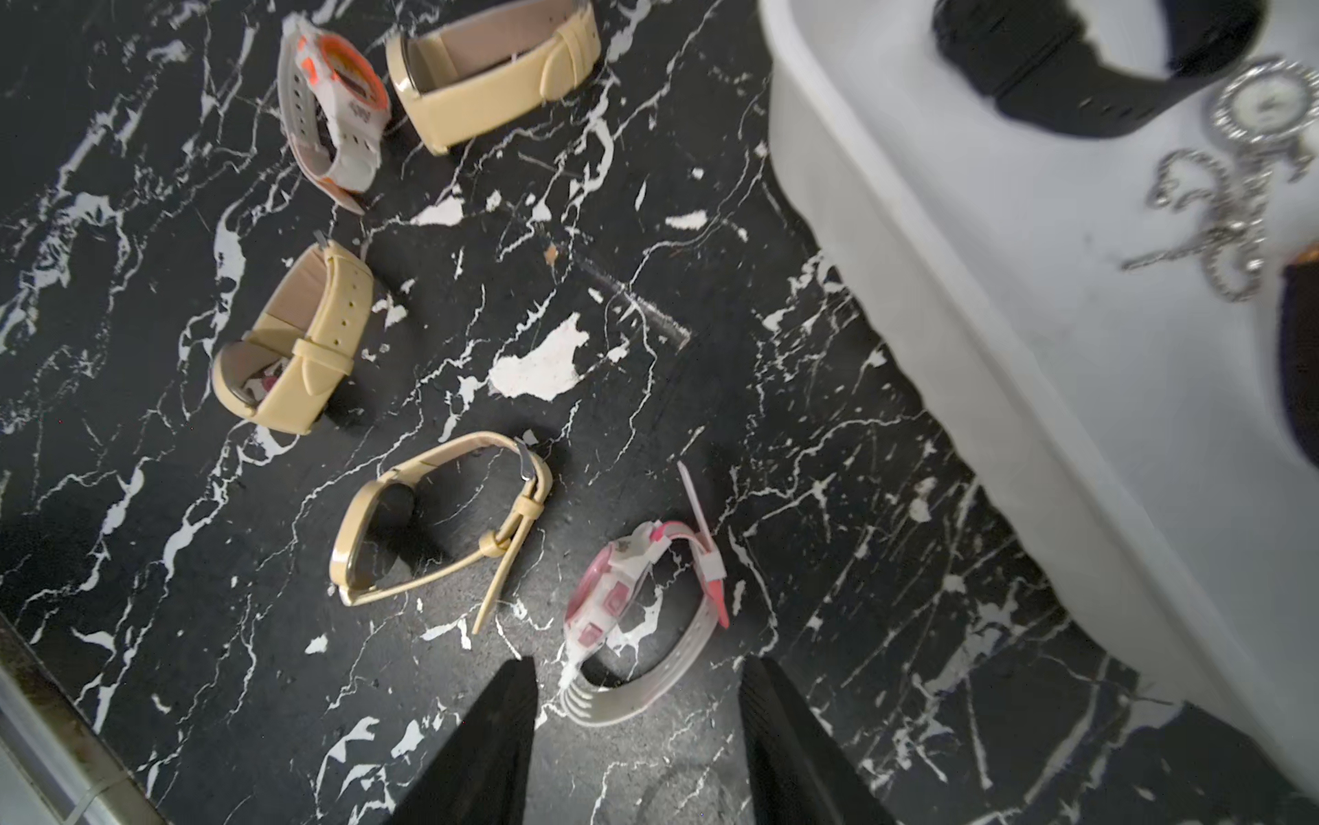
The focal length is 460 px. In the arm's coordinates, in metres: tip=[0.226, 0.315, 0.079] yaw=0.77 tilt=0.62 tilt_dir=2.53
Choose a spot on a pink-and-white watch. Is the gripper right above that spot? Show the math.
Pink-and-white watch: pixel (627, 593)
Where the gripper would land: (670, 601)
Offset right in the image: about -0.010 m
Offset up in the image: about 0.008 m
Image right, in the arm's axes = (cos(yaw), sin(yaw)) = (cos(0.77), sin(0.77)) = (0.718, 0.696)
Image up, in the arm's axes = (-sin(yaw), cos(yaw)) = (-0.696, 0.718)
Move = offset right * image right + offset up * image up = -0.010 * (0.718, 0.696) + 0.008 * (-0.696, 0.718) = (-0.013, -0.001) m
New position = tip + move = (0.226, 0.315) + (-0.013, -0.001) = (0.213, 0.314) m
Length of the move = sqrt((-0.013)^2 + (-0.001)^2) = 0.013 m
Lined up (within 0.02 m)? 0.013 < 0.02, so yes
